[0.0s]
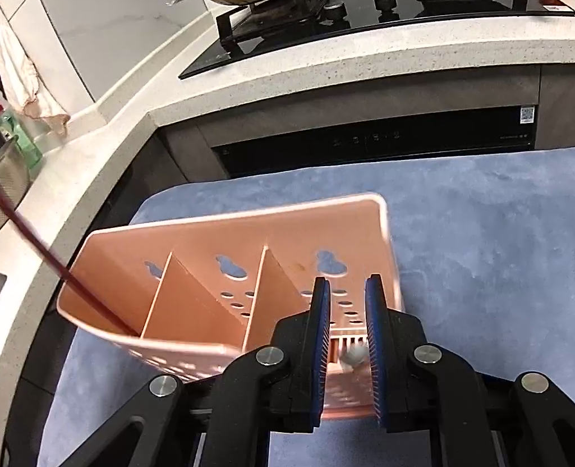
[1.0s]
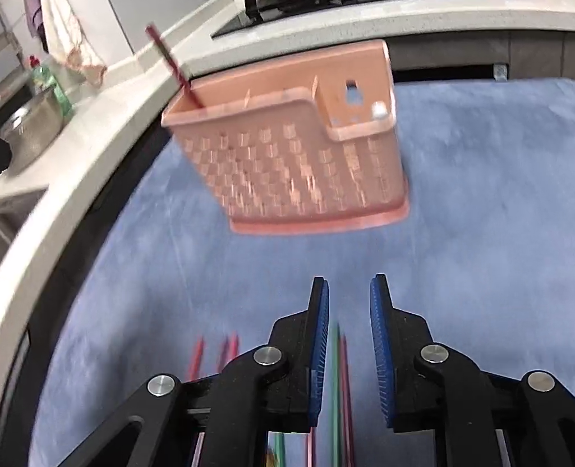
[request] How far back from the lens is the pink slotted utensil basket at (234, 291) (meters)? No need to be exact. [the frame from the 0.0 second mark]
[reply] Approximately 0.21 meters.
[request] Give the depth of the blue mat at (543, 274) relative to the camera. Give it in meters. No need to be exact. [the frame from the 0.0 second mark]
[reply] Approximately 0.21 meters.
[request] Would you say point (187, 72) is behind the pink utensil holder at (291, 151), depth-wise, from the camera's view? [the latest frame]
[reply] Yes.
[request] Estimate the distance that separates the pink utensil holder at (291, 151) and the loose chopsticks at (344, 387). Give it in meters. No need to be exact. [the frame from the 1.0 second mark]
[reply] Approximately 0.18 meters.
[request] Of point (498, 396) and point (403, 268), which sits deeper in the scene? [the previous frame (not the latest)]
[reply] Point (403, 268).
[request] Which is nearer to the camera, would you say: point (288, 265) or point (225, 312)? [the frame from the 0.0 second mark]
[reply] Point (288, 265).
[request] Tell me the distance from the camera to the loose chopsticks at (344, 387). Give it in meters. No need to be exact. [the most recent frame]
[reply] Approximately 0.23 meters.
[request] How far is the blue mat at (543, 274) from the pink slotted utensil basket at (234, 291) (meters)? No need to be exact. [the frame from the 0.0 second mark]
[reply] Approximately 0.22 meters.
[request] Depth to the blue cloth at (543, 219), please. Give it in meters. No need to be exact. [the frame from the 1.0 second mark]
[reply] Approximately 0.24 meters.
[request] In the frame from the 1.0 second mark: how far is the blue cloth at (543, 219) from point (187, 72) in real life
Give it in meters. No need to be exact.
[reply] Approximately 0.72 meters.
